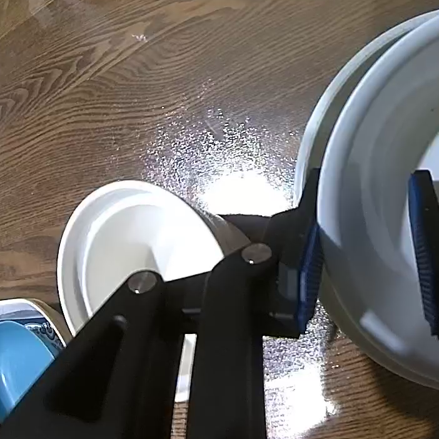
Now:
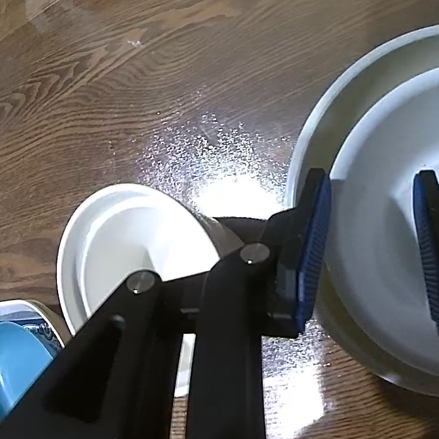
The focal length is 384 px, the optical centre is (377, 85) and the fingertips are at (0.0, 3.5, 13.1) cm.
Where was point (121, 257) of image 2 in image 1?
[123, 256]
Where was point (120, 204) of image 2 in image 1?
[122, 201]
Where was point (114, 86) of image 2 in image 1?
[117, 81]
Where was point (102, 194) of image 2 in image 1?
[104, 191]
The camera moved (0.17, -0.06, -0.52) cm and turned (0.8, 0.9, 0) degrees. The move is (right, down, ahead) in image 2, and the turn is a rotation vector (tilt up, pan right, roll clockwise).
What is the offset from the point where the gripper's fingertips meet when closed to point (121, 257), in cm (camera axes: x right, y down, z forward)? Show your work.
Match in image 1: (123, 256)
Lens distortion: too large to triangulate
Estimated depth ≈ 13.4 cm
Right of the camera ≈ -11.7 cm
Down from the camera ≈ 7.9 cm
Offset = (right, down, depth) - fingertips = (-11.7, 7.9, 13.4) - (0.0, 3.5, 13.1) = (-11.7, 4.4, 0.3) cm
If I closed now, would that point be between the fingertips? no
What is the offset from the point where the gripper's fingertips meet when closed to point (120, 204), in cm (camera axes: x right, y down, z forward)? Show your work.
Match in image 1: (122, 201)
Lens distortion: too large to triangulate
Estimated depth ≈ 12.2 cm
Right of the camera ≈ -10.2 cm
Down from the camera ≈ 4.7 cm
Offset = (right, down, depth) - fingertips = (-10.2, 4.7, 12.2) - (0.0, 3.5, 13.1) = (-10.2, 1.2, -0.9) cm
If I closed now, would that point be between the fingertips? no
